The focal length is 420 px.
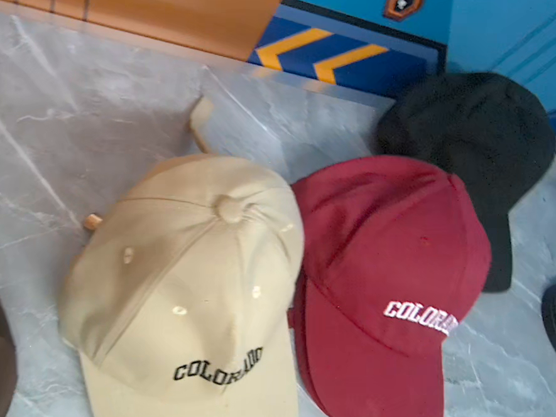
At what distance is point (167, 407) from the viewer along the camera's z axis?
30.2 cm

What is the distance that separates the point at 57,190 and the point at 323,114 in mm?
339

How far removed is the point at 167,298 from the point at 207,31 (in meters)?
0.36

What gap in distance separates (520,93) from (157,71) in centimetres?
41.9

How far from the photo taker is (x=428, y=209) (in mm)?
396

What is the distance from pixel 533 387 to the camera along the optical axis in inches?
21.44

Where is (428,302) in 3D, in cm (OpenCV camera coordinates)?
(12.0, 7.6, 38.2)

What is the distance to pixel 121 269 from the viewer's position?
0.26 m

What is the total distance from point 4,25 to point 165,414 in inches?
15.06

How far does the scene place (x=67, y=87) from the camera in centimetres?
39.9

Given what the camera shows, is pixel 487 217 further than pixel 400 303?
Yes

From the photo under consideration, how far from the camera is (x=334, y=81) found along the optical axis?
622mm

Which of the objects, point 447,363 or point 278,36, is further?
point 278,36

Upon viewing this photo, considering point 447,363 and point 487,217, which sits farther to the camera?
point 487,217

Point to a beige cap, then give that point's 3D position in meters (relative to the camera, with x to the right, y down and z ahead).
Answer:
[190,329], at (-0.058, 0.074, 0.264)

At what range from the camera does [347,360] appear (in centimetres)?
39.1

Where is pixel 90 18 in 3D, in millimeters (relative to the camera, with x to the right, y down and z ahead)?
(-215, -202, 462)

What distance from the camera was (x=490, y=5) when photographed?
1.833 feet
